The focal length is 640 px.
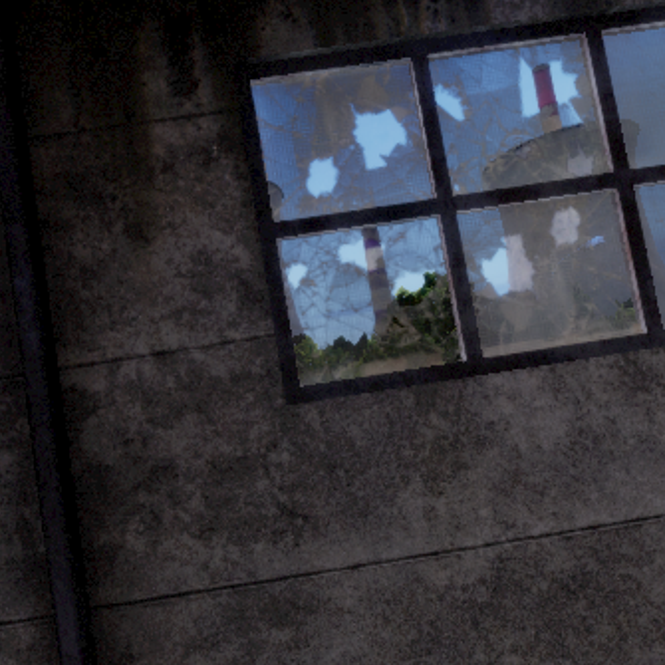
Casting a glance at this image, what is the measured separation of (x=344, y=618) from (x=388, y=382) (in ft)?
4.49

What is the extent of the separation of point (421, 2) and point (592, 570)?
3515 mm

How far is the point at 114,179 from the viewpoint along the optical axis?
371cm

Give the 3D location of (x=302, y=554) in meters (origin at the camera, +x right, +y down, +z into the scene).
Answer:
(-0.18, 1.27, 3.51)

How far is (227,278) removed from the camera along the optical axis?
3706 millimetres

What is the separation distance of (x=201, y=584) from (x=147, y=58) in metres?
3.11

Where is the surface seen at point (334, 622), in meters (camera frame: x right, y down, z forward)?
(0.00, 1.64, 3.48)

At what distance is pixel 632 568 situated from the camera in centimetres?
375

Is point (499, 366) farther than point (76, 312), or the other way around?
point (499, 366)

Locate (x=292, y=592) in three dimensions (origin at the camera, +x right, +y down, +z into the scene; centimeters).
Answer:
(-23, 147, 347)

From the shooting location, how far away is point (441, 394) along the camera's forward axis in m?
3.76

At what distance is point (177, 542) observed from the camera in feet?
11.3

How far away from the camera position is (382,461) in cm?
366

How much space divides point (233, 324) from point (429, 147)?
63.8 inches

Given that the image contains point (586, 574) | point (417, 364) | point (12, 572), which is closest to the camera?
point (12, 572)

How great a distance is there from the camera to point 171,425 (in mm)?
3529

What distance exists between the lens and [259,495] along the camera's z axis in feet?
11.6

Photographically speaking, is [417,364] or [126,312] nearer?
[126,312]

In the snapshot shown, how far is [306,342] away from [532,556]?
1886 centimetres

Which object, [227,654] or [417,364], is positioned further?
[417,364]

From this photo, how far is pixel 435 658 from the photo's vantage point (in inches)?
139

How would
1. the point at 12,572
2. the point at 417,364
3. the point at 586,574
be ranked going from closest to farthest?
1. the point at 12,572
2. the point at 586,574
3. the point at 417,364

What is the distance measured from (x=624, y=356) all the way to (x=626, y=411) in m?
0.33
